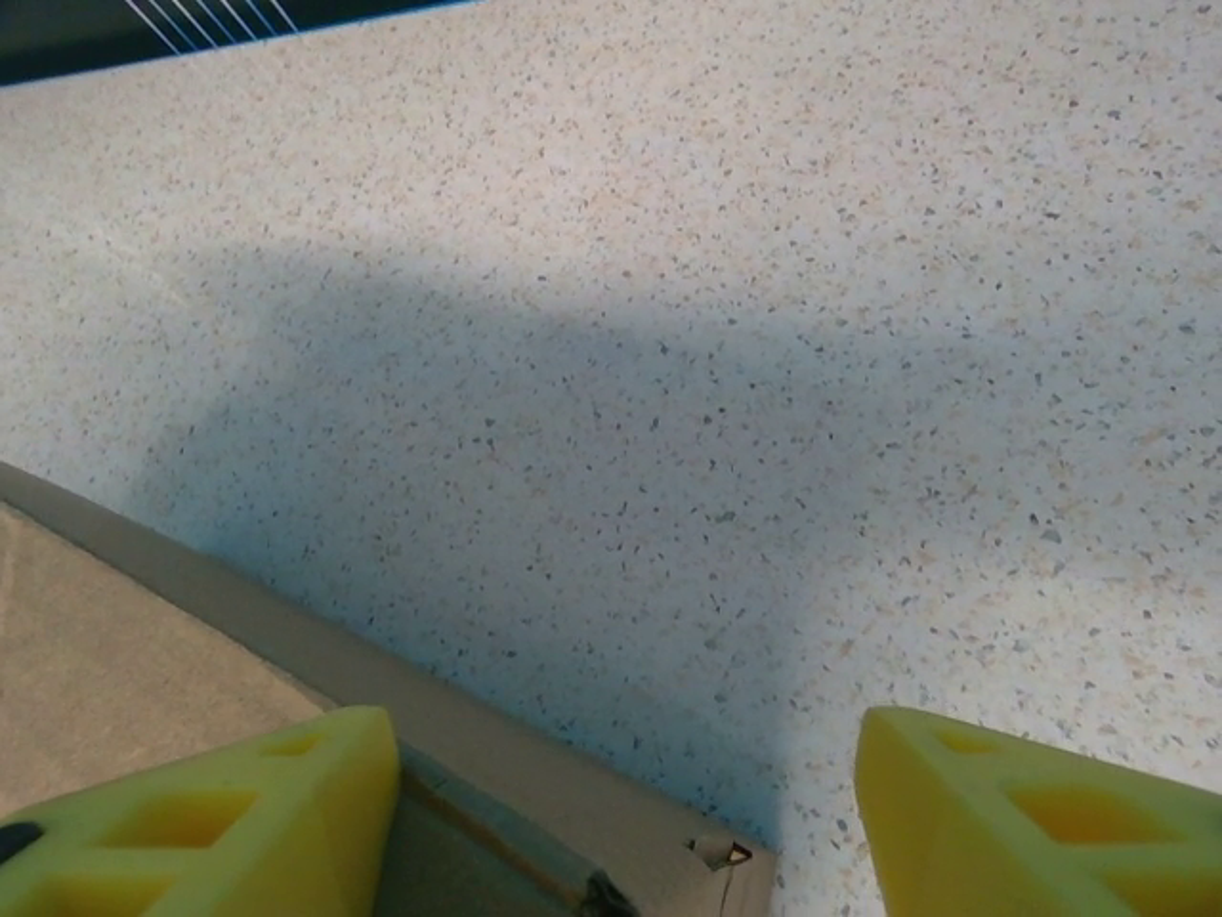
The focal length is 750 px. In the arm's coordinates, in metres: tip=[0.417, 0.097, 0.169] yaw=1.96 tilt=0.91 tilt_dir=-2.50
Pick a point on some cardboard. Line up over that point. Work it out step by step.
Cardboard: pixel (503, 845)
Where the gripper would land: (782, 770)
Error right in the picture ≈ -0.008 m
Error up in the picture ≈ -0.011 m
Picture right, in the arm's axes = (cos(yaw), sin(yaw)) = (cos(1.96), sin(1.96)) = (-0.379, 0.925)
Picture up, in the arm's axes = (-sin(yaw), cos(yaw)) = (-0.925, -0.379)
Move = error right × picture right + error up × picture up = -0.008 × (-0.379, 0.925) + (-0.011) × (-0.925, -0.379) = (0.013, -0.003) m
Goal = tip + move = (0.417, 0.097) + (0.013, -0.003) = (0.430, 0.094) m
Distance to move = √(0.013² + (-0.003)²) = 0.013 m
Lined up to begin with (within 0.02 m)? 0.013 < 0.02, so yes
